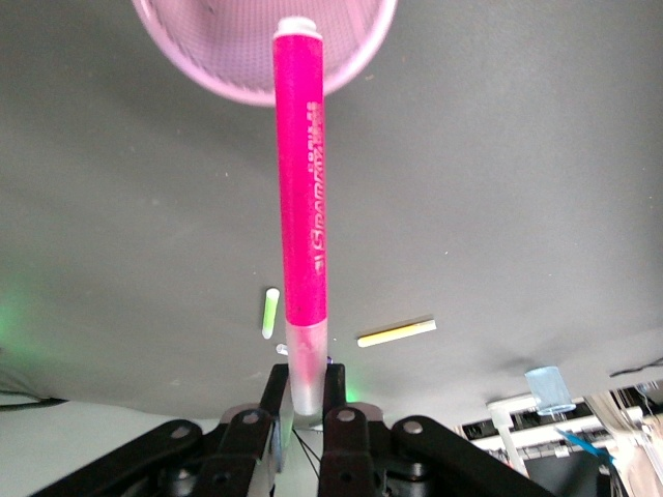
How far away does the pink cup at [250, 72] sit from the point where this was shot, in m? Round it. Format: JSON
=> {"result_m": 0.18}
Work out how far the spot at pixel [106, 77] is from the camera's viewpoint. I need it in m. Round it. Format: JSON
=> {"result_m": 0.25}
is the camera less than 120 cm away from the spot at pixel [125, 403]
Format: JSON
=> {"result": true}
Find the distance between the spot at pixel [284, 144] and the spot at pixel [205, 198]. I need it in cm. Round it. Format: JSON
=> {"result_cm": 25}
